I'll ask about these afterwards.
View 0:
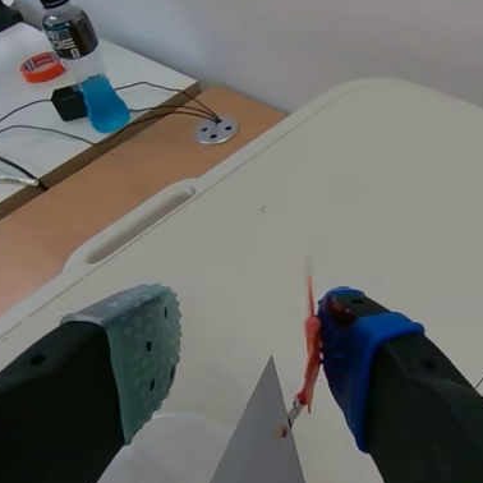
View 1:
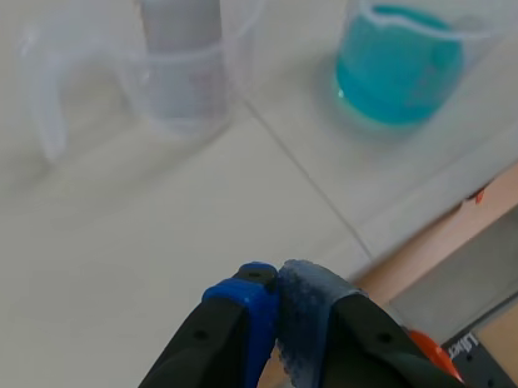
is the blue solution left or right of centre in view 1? right
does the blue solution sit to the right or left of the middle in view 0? left
